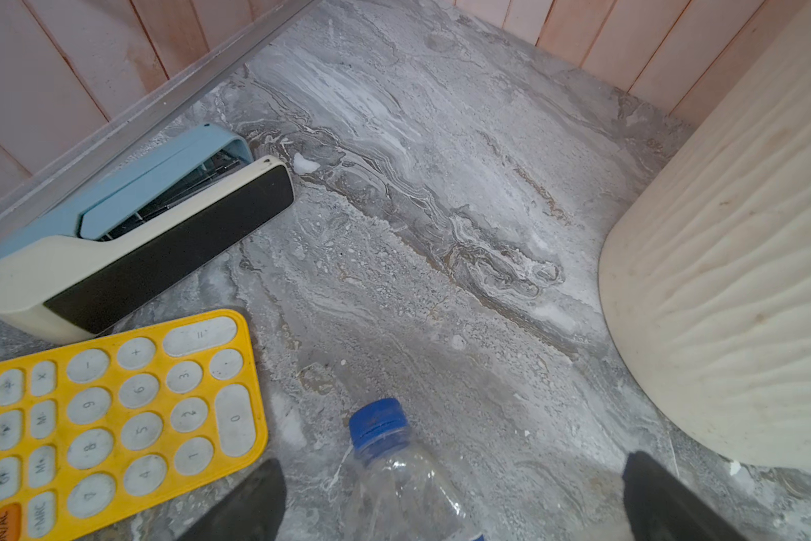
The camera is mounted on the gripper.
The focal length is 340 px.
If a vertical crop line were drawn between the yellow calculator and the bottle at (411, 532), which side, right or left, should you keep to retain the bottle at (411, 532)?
Right
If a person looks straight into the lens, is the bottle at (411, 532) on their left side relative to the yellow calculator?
Yes
